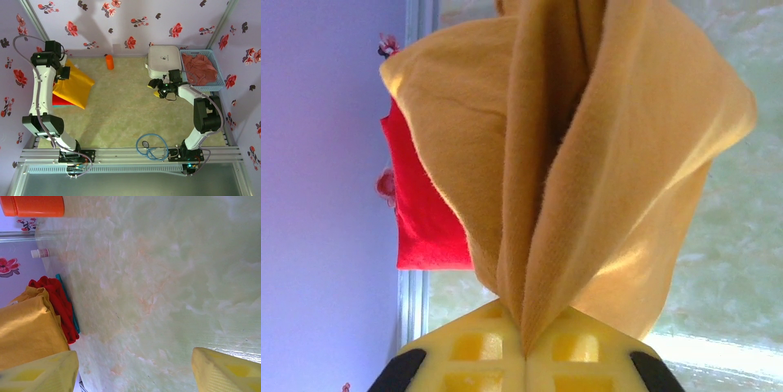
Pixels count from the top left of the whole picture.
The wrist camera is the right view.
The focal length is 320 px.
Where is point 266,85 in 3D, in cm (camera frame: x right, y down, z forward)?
(-21.3, -9.2, 26.5)

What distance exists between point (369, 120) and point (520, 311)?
1.229 feet

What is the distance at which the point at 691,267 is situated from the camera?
330 mm

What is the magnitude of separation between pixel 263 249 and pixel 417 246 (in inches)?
4.96

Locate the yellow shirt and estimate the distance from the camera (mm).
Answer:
(587, 163), 72 mm

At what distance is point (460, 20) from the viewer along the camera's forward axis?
1.234 ft

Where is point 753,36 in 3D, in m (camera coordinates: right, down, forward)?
(0.223, -0.154, 0.307)

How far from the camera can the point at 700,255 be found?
327mm

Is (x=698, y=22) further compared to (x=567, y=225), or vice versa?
(x=698, y=22)

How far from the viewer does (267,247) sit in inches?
10.83

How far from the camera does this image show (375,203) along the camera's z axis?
0.401 meters

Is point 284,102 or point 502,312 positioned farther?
point 284,102

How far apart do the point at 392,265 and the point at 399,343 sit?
11.4 cm

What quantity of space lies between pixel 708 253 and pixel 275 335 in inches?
16.64

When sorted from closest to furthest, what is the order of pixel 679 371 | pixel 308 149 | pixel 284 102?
pixel 284 102
pixel 308 149
pixel 679 371

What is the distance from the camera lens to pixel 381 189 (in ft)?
1.348

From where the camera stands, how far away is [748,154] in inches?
12.31

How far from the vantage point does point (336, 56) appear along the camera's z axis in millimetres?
329
